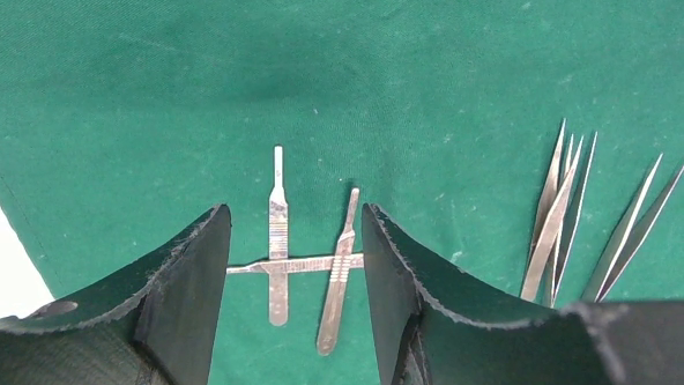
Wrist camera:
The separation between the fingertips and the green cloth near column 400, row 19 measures 9.3 cm.
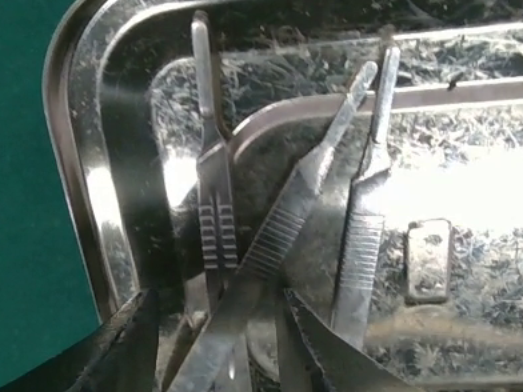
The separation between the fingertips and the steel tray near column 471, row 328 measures 7.4 cm.
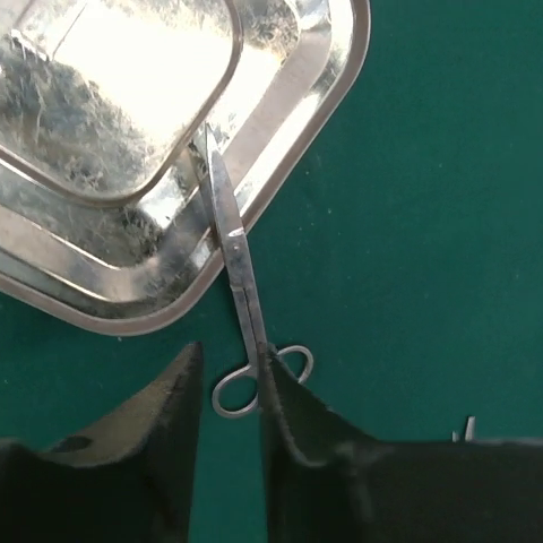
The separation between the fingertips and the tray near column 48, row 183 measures 8.4 cm.
